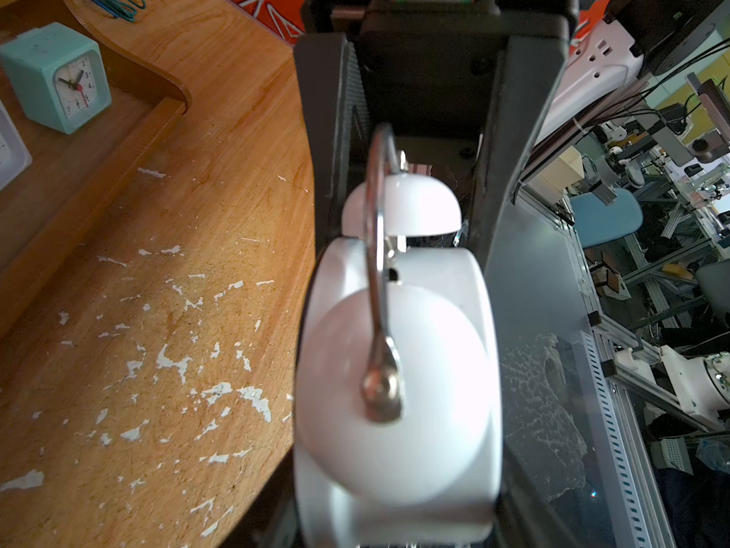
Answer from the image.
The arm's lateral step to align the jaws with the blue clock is 0.27 meters to the left.
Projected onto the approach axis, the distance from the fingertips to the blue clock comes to 0.23 meters.
